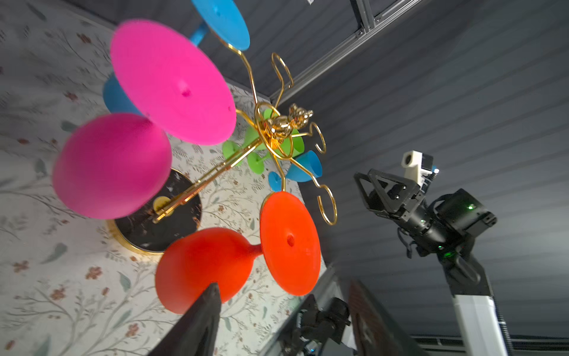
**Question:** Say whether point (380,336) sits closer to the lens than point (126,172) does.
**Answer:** yes

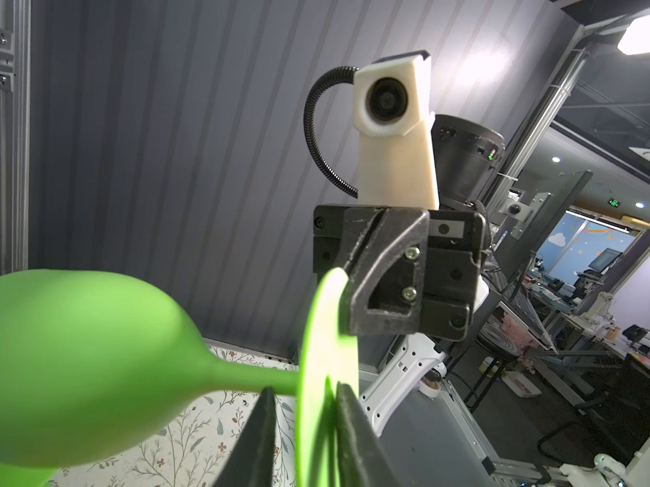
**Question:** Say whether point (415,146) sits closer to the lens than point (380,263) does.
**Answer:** no

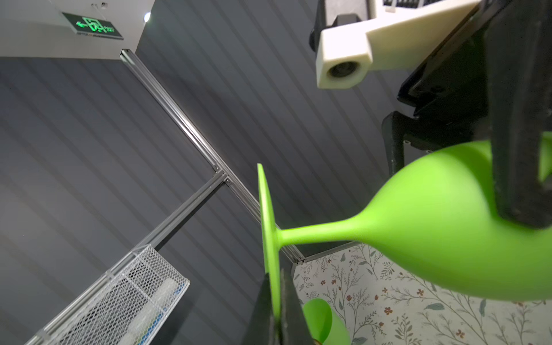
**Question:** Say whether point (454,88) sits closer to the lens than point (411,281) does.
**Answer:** yes

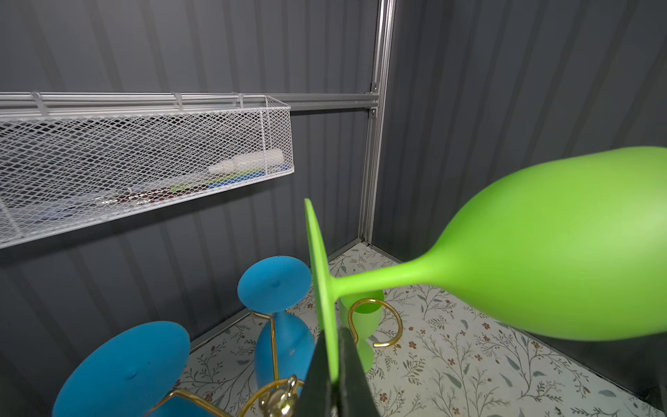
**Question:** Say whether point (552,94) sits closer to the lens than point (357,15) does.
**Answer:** yes

